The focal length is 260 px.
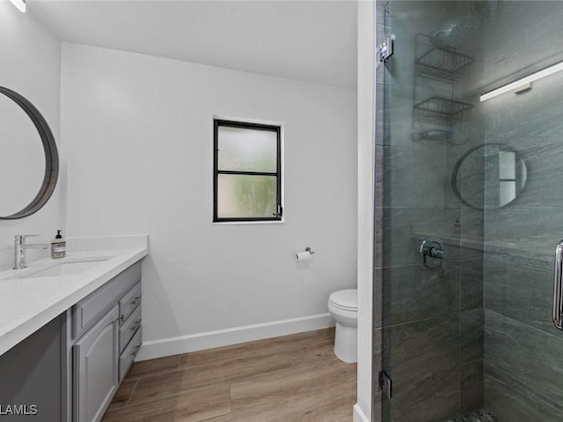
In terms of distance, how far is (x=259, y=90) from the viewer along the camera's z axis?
7.51ft

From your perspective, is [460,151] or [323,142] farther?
[323,142]

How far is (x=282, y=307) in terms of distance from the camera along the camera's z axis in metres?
2.36

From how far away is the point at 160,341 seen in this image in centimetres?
205

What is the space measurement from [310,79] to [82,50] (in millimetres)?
1777

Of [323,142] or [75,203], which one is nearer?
[75,203]

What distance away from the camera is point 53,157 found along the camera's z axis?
5.78ft

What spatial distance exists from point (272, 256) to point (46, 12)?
7.42ft

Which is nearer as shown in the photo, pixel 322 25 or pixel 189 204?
pixel 322 25

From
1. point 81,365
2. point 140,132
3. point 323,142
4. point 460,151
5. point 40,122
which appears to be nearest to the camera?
point 81,365

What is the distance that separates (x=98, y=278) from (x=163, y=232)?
0.85m

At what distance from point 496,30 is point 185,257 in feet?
8.15

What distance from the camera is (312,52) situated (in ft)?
6.49

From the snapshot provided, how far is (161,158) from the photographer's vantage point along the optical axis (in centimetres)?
205

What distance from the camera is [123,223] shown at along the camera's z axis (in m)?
1.98

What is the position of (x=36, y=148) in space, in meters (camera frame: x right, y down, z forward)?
(-1.57, -0.40, 1.67)

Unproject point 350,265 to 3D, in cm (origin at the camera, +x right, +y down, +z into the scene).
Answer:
(70, 55, 256)

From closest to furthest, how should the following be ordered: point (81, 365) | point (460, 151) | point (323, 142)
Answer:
point (81, 365) < point (460, 151) < point (323, 142)

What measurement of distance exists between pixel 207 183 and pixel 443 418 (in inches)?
84.3

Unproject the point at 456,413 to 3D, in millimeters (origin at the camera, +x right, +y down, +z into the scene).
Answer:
(933, 1080, 1352)

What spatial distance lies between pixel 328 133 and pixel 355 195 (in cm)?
66

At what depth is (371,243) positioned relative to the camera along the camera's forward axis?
1265mm

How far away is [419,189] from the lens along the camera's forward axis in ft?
4.15
